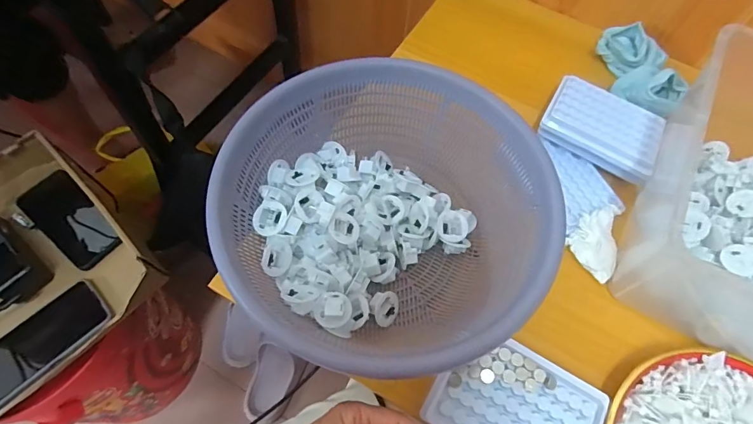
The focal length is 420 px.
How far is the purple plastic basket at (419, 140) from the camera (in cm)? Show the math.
Opposite edges: (207, 218), (565, 218)
Real span ~ 33.4 cm
Span in the image = 565 - 207 = 358 px
Distance = focal length * real span / span in the image = 420 * 33.4 / 358 = 39.2 cm
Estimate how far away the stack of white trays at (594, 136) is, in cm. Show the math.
Opposite edges: (548, 104), (656, 157)
Real span ~ 14.1 cm
Span in the image = sqrt((656 - 548)**2 + (157 - 104)**2) = 120 px
Distance = focal length * real span / span in the image = 420 * 14.1 / 120 = 49.4 cm
